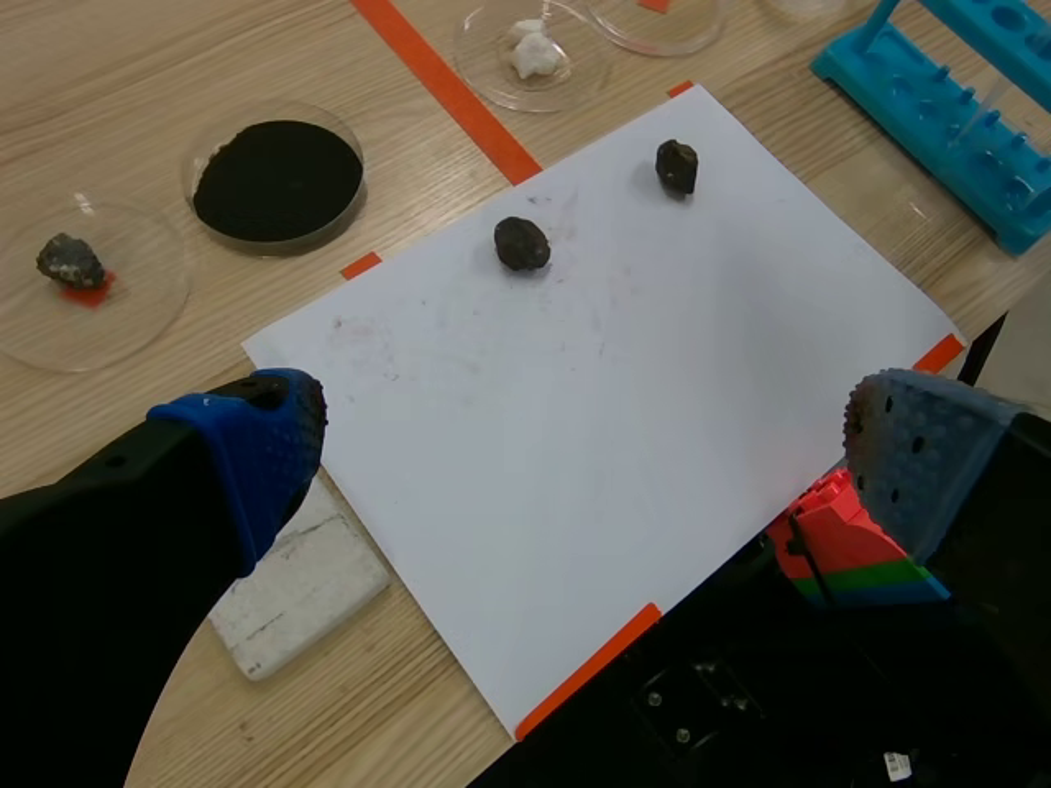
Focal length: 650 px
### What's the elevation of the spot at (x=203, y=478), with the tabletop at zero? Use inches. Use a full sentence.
Measured up from the tabletop, the spot at (x=203, y=478) is at 7.5 inches.

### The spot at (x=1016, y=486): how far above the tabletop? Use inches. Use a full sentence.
The spot at (x=1016, y=486) is 8.1 inches above the tabletop.

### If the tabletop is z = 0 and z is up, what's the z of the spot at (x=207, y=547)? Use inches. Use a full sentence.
Measured up from the tabletop, the spot at (x=207, y=547) is at 7.3 inches.

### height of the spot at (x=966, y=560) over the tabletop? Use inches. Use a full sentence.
Measured up from the tabletop, the spot at (x=966, y=560) is at 7.7 inches.

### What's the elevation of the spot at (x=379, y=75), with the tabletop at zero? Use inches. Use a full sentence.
Measured up from the tabletop, the spot at (x=379, y=75) is at 0.0 inches.

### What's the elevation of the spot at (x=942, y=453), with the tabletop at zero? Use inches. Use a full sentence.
Relative to the tabletop, the height of the spot at (x=942, y=453) is 7.8 inches.

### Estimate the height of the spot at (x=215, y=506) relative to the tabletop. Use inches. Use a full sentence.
Measured up from the tabletop, the spot at (x=215, y=506) is at 7.3 inches.

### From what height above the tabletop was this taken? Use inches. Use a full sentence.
The lens's height over the tabletop is 10.8 inches.

